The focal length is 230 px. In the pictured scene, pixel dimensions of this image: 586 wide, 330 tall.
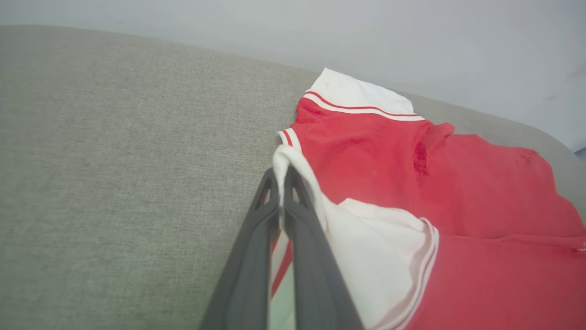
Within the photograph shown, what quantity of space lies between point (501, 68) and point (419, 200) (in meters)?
0.567

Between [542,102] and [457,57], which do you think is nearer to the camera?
[457,57]

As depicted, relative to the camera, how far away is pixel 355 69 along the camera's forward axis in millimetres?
512

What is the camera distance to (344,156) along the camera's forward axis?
22.5 cm

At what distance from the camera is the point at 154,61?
26.0 cm

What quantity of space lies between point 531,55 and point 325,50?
1.645 ft

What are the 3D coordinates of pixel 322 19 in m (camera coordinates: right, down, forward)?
(0.059, -0.263, 0.426)

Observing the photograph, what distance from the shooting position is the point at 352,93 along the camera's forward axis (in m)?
0.288

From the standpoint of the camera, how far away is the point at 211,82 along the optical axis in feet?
0.839

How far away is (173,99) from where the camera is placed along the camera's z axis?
0.222m

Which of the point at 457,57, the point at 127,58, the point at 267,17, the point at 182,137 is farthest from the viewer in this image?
the point at 457,57

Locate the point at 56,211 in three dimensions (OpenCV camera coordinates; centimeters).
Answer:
(-15.0, 3.5, 13.6)

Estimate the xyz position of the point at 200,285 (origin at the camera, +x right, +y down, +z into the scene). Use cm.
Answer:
(-5.5, 7.7, 13.3)

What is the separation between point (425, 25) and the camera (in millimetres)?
444

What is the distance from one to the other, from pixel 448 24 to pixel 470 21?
0.047m

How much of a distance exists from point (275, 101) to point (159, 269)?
7.68 inches

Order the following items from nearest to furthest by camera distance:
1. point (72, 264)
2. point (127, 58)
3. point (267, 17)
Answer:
point (72, 264)
point (127, 58)
point (267, 17)

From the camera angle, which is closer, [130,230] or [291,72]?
[130,230]

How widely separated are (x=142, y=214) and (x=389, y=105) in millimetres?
301

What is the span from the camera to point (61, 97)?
7.56 inches

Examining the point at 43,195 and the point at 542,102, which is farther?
the point at 542,102

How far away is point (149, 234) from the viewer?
142 millimetres

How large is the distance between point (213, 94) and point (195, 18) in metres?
0.275
